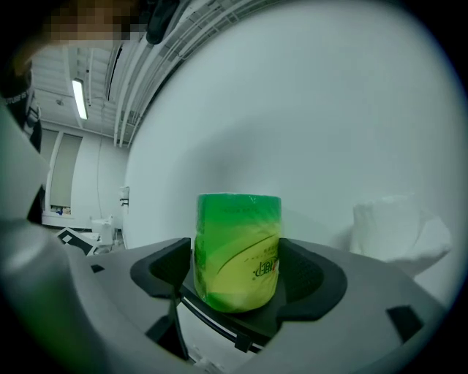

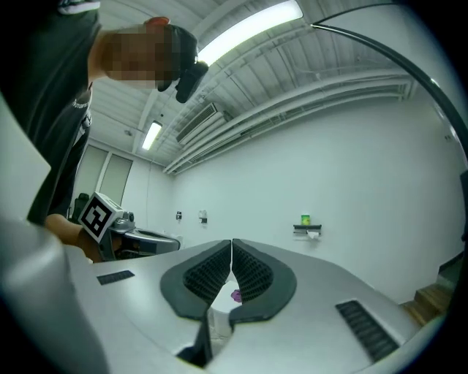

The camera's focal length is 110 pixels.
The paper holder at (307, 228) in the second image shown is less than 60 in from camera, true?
yes
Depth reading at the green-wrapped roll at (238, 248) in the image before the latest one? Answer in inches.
Its depth is about 2.6 in.
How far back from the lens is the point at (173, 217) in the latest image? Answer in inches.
About 129.1 in from the camera.
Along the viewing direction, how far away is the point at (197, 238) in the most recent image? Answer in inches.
The camera is 87.9 in from the point at (197, 238) in the most recent image.
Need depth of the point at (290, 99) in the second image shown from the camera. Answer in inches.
The camera is 50.7 in from the point at (290, 99) in the second image shown.
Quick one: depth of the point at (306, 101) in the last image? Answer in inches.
It's about 42.4 in away.
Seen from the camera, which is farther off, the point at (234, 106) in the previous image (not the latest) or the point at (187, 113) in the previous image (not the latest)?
The more distant is the point at (187, 113) in the previous image (not the latest).
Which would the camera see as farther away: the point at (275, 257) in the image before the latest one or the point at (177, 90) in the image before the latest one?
The point at (177, 90) in the image before the latest one is the farther one.
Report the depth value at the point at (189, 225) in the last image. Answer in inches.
Around 99.7 in.
